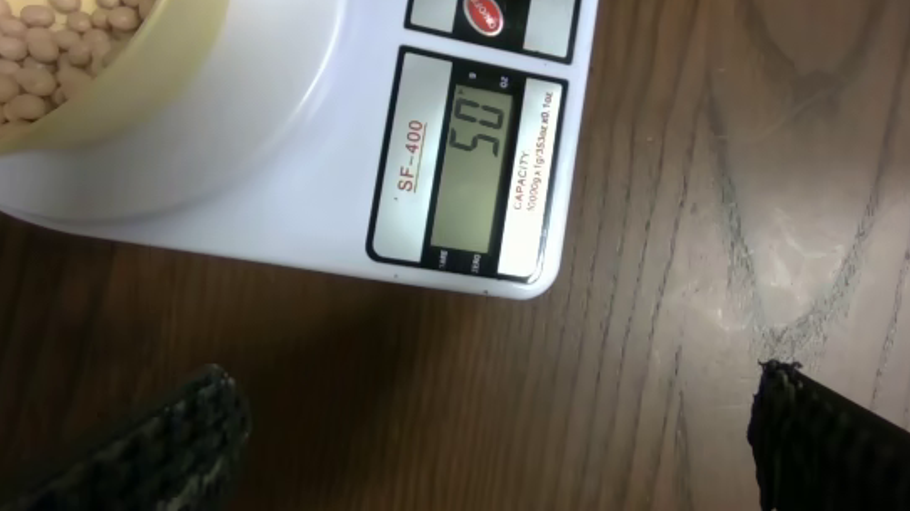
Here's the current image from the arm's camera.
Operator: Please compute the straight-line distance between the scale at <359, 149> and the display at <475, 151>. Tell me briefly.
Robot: About 0.036 m apart.
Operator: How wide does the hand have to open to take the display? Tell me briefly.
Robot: Probably around 0.019 m.
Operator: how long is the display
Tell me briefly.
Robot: About 0.051 m, I think.
